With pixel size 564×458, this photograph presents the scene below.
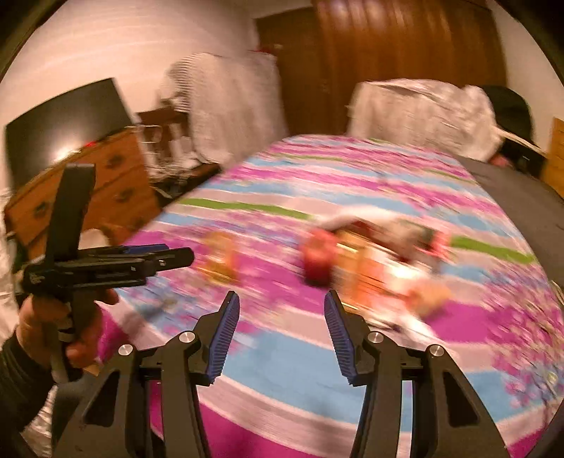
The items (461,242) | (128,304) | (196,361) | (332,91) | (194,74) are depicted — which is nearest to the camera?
(196,361)

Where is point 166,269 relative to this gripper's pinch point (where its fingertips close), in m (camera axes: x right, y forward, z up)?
(-0.111, 0.052, 0.010)

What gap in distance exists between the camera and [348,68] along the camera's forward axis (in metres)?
1.428

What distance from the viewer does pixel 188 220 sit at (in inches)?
19.05

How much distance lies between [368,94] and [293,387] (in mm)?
1576

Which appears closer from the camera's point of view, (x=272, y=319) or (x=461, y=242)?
(x=272, y=319)

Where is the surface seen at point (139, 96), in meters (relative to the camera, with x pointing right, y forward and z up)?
(-1.032, 1.021, 1.038)

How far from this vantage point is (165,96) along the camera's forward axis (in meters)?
1.180

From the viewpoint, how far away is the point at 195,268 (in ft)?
1.110

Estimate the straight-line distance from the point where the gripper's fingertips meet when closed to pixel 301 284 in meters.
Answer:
0.173

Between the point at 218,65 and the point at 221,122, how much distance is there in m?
0.518

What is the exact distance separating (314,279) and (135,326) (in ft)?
0.883

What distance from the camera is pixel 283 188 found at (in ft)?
1.932

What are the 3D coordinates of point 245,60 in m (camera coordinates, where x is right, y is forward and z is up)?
(-0.419, 1.725, 1.977)

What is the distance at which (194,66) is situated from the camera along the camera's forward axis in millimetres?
1083

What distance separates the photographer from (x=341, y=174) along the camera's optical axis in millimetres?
648

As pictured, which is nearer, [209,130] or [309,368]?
[309,368]

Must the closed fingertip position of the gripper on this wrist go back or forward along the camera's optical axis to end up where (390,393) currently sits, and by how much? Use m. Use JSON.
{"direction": "back", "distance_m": 0.082}

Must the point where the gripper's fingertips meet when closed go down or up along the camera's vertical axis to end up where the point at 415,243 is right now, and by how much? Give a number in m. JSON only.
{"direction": "up", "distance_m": 0.033}

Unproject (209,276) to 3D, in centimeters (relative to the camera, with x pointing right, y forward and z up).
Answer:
(-11.6, 31.9, -5.4)

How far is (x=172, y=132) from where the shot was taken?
4.360ft

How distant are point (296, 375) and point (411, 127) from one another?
61.02 inches

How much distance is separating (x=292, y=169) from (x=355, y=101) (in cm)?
102.6

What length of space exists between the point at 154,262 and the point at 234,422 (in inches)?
6.55

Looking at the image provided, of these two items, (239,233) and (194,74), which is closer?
(239,233)

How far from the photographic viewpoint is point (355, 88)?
1523 mm

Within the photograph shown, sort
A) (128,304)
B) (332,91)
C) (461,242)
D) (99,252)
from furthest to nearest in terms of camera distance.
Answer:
(332,91) > (461,242) > (128,304) > (99,252)
